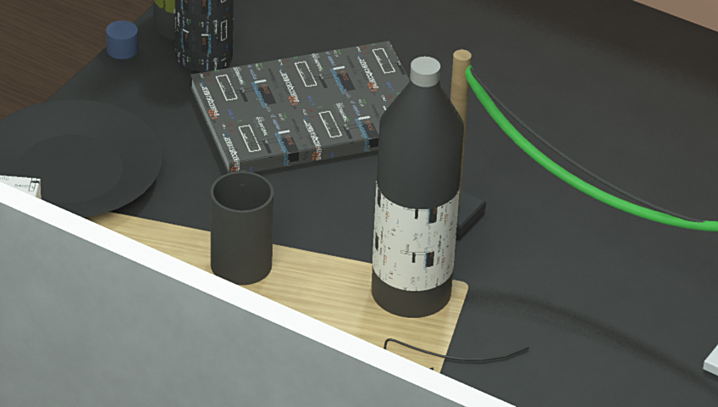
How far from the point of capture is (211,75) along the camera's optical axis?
335.1 cm

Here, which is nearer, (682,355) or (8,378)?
(8,378)

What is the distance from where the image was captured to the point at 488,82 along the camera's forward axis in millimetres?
3391

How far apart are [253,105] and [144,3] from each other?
5.247 feet

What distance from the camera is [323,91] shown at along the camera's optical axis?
10.947ft

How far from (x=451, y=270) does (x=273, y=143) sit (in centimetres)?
31.0

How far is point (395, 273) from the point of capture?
3.038 m

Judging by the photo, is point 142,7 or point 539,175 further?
point 142,7

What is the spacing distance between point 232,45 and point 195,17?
0.262ft

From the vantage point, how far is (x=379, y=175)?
2981mm

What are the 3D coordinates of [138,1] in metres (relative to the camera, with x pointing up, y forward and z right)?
(0.346, 4.881, -0.378)

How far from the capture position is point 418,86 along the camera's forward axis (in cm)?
290.5

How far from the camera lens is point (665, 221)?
9.909 feet

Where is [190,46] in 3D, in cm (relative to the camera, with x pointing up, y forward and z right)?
(18.5, 335.7, -19.9)

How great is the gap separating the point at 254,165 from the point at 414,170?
354 mm

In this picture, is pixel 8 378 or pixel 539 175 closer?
pixel 8 378

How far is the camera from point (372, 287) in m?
3.094
